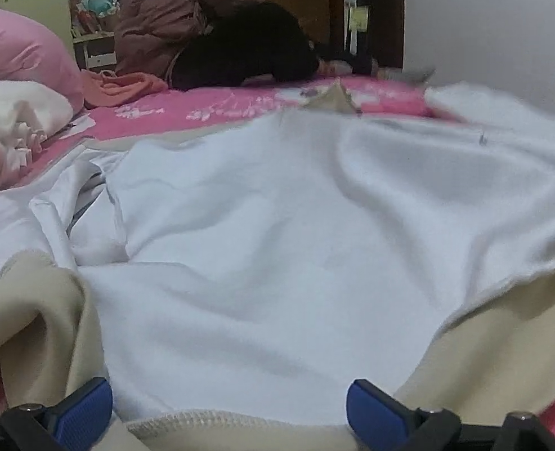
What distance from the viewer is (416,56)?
200.9 cm

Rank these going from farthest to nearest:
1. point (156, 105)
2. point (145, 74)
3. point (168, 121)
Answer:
point (145, 74), point (156, 105), point (168, 121)

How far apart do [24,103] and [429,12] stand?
1.95 meters

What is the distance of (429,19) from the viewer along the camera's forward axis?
1836mm

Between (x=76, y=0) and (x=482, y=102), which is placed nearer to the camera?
(x=482, y=102)

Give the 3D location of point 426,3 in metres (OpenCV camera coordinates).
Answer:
(0.769, -1.130, 1.810)

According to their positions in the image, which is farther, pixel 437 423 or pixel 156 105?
pixel 156 105

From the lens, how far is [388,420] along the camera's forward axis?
0.10 metres

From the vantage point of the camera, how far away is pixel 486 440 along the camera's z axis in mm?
79

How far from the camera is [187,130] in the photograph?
590 millimetres

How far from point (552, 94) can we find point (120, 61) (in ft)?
4.90

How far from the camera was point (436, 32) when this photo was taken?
1.81 m

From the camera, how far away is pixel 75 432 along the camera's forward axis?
0.302 feet

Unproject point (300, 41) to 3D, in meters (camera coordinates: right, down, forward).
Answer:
(0.065, -0.448, 0.951)

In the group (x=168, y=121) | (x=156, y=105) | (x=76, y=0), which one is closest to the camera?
(x=168, y=121)

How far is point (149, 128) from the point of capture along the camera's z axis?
628 millimetres

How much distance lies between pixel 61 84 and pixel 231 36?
16.39 inches

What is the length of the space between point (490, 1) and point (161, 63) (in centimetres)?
140.4

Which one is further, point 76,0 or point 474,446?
point 76,0

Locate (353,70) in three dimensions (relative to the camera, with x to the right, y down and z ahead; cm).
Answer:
(24.3, -48.8, 124.1)

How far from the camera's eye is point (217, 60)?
94.8 cm

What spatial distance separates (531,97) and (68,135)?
5.283 feet

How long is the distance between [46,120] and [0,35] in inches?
7.95
